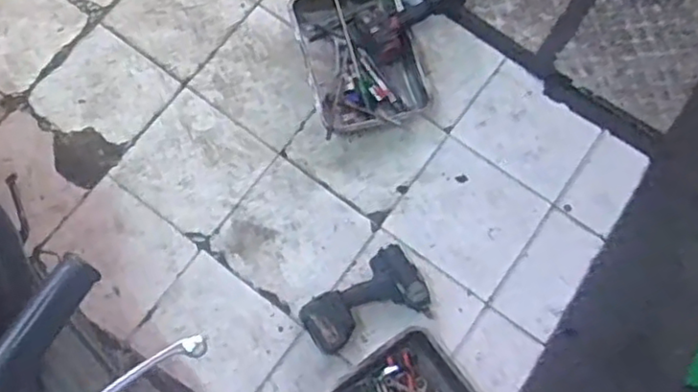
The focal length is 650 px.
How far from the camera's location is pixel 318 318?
139.9 centimetres

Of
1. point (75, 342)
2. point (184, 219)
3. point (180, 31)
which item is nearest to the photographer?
point (75, 342)

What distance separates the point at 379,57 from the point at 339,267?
0.54 m

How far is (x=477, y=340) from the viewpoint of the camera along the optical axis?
153.1 centimetres

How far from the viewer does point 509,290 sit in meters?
1.58

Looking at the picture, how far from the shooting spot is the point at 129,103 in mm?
1585

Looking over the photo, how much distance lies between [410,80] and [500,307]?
0.59 metres

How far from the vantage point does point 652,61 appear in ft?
6.04

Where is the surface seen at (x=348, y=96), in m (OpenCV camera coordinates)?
(-0.007, -0.249, 1.637)

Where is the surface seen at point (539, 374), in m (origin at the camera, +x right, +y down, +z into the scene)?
(0.427, 0.409, 1.553)

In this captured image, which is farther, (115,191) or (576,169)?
(576,169)

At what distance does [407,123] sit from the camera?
1.65 meters

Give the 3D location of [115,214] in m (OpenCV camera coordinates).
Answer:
(-0.565, 0.044, 1.501)

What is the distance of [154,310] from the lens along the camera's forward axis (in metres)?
1.46

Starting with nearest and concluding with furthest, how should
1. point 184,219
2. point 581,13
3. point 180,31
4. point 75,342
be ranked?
point 75,342 → point 184,219 → point 180,31 → point 581,13

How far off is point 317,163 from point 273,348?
458 millimetres

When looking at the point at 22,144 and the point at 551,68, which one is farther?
the point at 551,68

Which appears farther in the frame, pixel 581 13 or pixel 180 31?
pixel 581 13

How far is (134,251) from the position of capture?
148.3cm

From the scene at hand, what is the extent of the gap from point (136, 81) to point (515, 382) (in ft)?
3.81

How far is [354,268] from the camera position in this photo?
5.007 ft

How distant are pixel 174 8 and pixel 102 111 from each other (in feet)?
1.13

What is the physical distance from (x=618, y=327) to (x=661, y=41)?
31.17 inches
